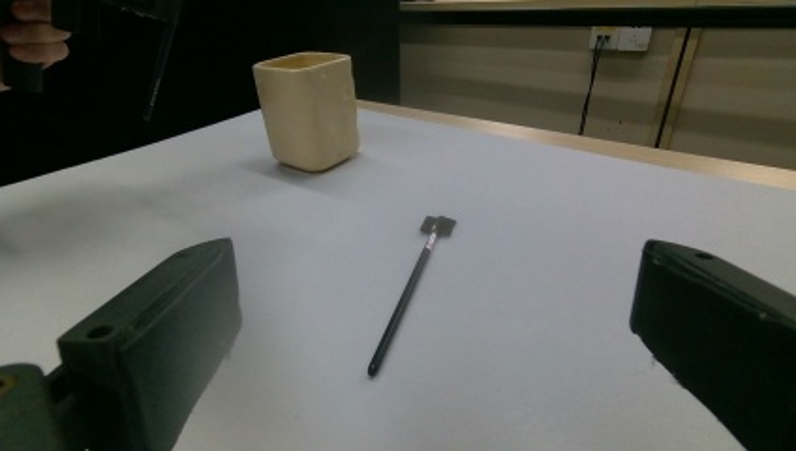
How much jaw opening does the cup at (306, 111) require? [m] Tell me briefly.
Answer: 0.100 m or so.
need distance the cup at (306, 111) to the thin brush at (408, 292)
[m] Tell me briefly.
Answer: Close to 0.227 m.
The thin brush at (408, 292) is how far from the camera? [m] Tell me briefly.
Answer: Estimated at 0.269 m.
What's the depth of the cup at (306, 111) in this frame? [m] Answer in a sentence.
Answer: The cup at (306, 111) sits about 0.402 m away.
